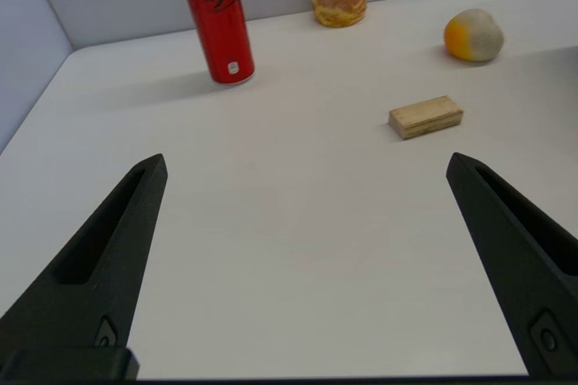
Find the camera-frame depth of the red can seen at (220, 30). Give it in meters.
Looks like 0.407 m.

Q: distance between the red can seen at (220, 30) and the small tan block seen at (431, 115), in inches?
That's roughly 9.4 in.

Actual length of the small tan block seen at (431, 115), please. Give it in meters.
I'd put the small tan block seen at (431, 115) at 0.065 m.

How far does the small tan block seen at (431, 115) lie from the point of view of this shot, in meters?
That's 0.347 m.

